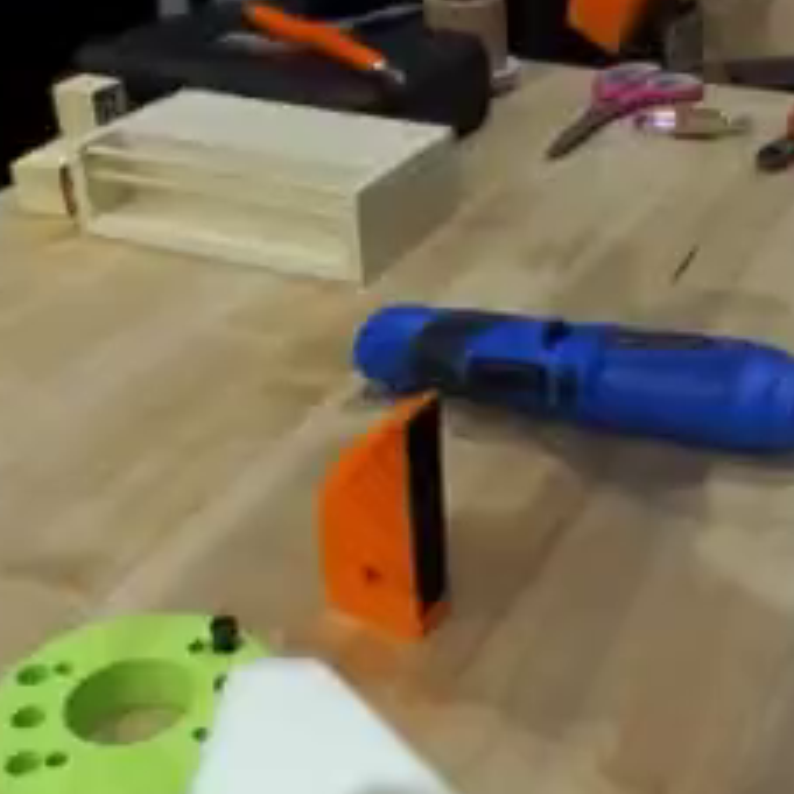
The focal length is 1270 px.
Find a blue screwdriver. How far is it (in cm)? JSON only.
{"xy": [697, 390], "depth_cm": 51.0}
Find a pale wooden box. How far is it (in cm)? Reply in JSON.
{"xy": [295, 190], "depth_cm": 67.0}
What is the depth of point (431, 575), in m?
0.433
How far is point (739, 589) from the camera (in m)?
0.460
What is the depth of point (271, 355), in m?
0.607
